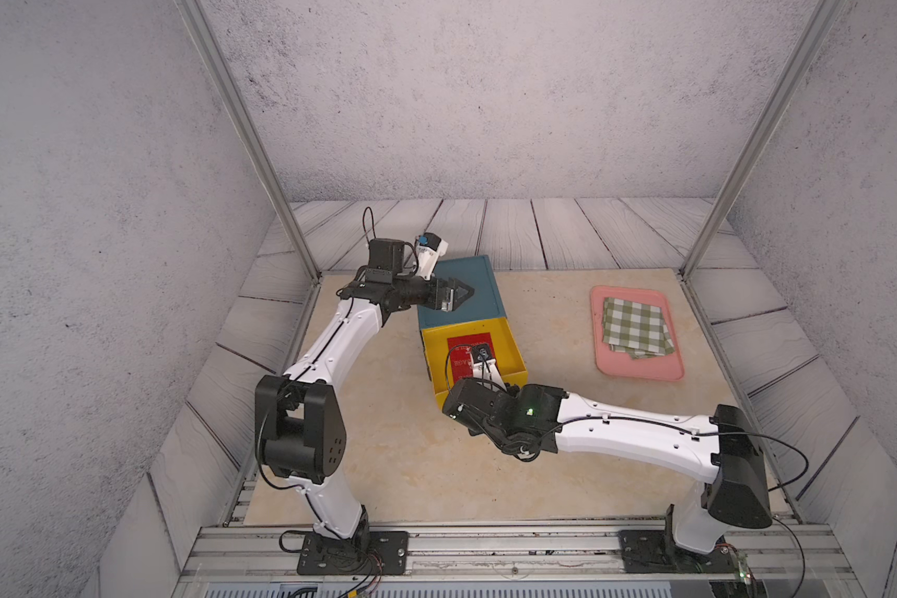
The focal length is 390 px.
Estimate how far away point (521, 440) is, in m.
0.502
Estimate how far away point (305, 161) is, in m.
0.990
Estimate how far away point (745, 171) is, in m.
0.975
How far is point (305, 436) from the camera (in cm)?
47.3
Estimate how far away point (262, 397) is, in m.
0.474
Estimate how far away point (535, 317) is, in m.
1.131
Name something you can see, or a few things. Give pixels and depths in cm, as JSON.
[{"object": "green checkered cloth", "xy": [636, 329], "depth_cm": 107.5}]
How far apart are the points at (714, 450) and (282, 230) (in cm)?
111.5
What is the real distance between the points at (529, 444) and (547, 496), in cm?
39.8
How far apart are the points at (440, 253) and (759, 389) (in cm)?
84.2
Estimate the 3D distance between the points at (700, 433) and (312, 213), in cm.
105.3
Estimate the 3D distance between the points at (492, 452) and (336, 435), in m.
0.464
